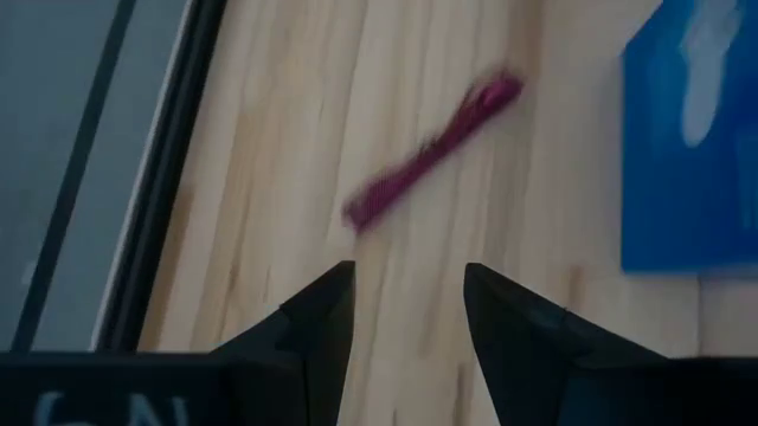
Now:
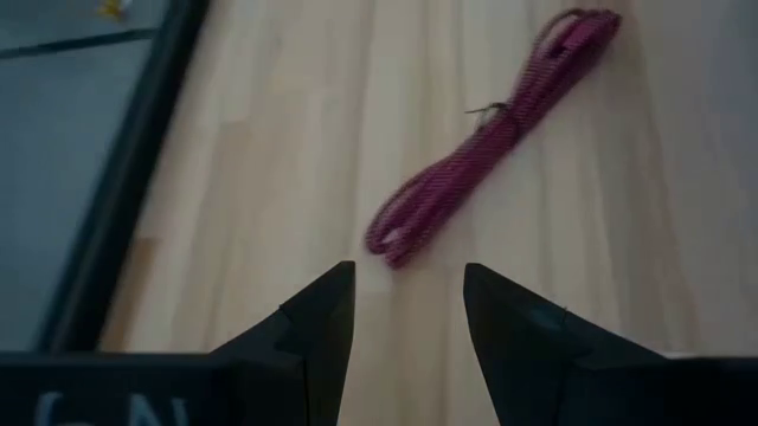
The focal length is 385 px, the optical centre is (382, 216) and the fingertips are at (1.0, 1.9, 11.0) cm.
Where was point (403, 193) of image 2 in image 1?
[371, 188]
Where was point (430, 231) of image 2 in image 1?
[383, 210]
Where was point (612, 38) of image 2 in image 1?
[518, 93]
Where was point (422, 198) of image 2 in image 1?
[382, 192]
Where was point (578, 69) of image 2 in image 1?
[491, 114]
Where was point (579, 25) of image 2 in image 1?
[497, 87]
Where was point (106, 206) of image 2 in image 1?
[159, 169]
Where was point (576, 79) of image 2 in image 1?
[490, 120]
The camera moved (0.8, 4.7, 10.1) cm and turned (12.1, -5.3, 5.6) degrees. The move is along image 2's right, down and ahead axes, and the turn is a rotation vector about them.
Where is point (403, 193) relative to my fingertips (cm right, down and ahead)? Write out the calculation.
In image 1: (371, 188)
Lens distortion: small
With the camera's turn undone = (371, 188) rotated by (-12.1, 5.3, -5.6) degrees = (408, 269)
Disparity in y = 269 - 193 = 76 px
Pixels from centre = 269 - 216 = 53 px
Depth = (focal length * move down - pixels from centre * move ahead) / disparity = (385 * 4.7 - 53 * 10.1) / 76 = (1809.5 - 535.3) / 76 = 1274.2 / 76 = 16.8 cm
Right of the camera = (x - centre x) * depth / focal length = (403 - 382) * 16.8 / 385 = 0.9 cm
Down from the camera = (y - centre y) * depth / focal length = (193 - 216) * 16.8 / 385 = -1.0 cm
Offset = (right, down, depth) - fingertips = (0.9, -1.0, 16.8) - (1.0, 1.9, 11.0) = (-0.1, -2.9, 5.8) cm
Would closing now pinch that exact spot? no
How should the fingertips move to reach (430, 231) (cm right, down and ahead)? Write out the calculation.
In image 1: (383, 210)
Lens distortion: small
With the camera's turn undone = (383, 210) rotated by (-12.1, 5.3, -5.6) degrees = (423, 291)
Disparity in y = 291 - 231 = 60 px
Pixels from centre = 291 - 216 = 75 px
Depth = (focal length * move down - pixels from centre * move ahead) / disparity = (385 * 4.7 - 75 * 10.1) / 60 = (1809.5 - 757.5) / 60 = 1052 / 60 = 17.5 cm
Right of the camera = (x - centre x) * depth / focal length = (430 - 382) * 17.5 / 385 = 2.2 cm
Down from the camera = (y - centre y) * depth / focal length = (231 - 216) * 17.5 / 385 = 0.7 cm
Offset = (right, down, depth) - fingertips = (2.2, 0.7, 17.5) - (1.0, 1.9, 11.0) = (1.2, -1.2, 6.5) cm
Would closing now pinch that exact spot? no
